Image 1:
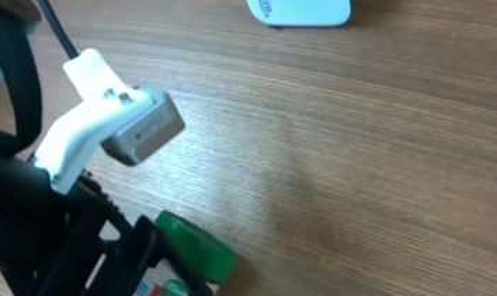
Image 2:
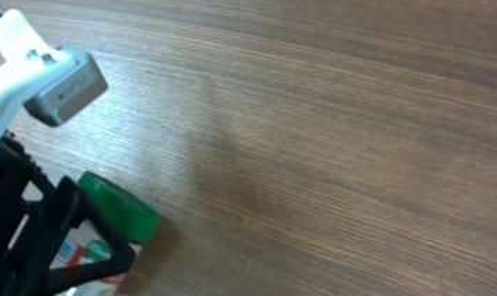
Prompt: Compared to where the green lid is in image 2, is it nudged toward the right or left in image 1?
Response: right

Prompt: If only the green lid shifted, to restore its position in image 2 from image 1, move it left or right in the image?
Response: left

